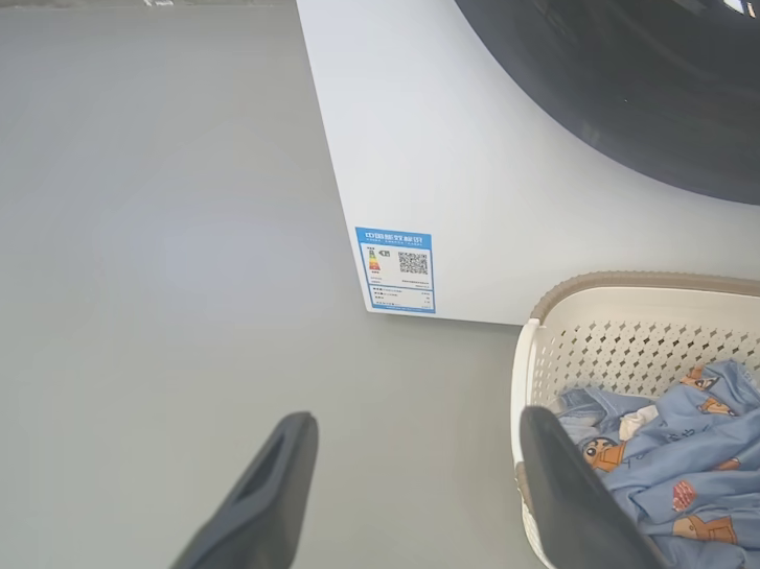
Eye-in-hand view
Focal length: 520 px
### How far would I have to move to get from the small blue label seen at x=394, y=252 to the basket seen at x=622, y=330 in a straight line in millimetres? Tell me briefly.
206 millimetres or so.

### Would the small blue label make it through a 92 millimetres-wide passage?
yes

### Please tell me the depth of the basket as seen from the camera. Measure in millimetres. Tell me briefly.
I'd estimate 437 millimetres.

